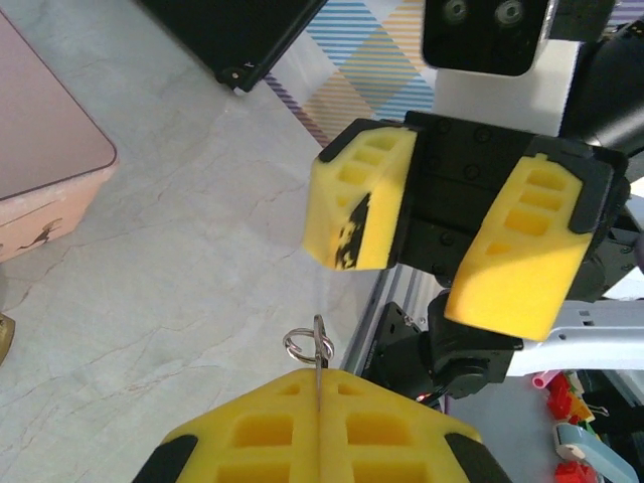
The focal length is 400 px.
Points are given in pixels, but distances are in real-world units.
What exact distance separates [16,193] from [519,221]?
0.730 feet

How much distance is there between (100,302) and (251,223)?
178 mm

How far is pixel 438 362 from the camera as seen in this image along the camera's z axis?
364mm

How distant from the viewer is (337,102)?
640mm

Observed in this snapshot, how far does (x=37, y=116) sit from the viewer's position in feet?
0.72

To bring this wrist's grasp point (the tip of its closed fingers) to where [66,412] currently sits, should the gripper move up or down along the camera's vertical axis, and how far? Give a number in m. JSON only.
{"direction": "down", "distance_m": 0.067}

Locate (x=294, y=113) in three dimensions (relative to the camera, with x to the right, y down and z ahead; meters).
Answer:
(-0.037, -0.218, 0.663)

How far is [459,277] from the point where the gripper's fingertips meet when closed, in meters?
0.04

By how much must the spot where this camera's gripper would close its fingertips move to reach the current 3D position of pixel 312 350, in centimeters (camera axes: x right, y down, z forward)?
(-0.5, 7.1, 29.8)

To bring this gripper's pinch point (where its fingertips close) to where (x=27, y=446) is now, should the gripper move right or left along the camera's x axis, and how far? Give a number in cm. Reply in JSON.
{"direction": "left", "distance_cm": 16.1}

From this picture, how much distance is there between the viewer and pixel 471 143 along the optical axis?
6.08 inches

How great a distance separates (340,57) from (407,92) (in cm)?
11.5

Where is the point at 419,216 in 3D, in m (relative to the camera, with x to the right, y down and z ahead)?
(0.046, -0.012, 0.175)

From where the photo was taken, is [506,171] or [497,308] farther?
[506,171]

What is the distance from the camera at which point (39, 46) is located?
0.35m

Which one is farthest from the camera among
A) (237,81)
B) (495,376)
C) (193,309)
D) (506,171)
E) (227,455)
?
(237,81)

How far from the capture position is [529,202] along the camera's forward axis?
4.48 inches

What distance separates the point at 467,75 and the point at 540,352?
28.0 cm

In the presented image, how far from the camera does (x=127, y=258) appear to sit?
309 mm

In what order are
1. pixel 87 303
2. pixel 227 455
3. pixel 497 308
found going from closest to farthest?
pixel 227 455 < pixel 497 308 < pixel 87 303

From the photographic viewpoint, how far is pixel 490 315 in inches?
3.91

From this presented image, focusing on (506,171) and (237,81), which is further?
(237,81)

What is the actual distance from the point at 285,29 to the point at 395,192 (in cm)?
37.2

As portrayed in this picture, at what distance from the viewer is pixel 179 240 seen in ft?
1.15

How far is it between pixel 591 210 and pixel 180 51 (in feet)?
1.65

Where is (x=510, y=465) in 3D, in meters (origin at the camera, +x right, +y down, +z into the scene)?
(0.270, 0.309, 0.543)

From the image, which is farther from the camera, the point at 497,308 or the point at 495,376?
the point at 495,376
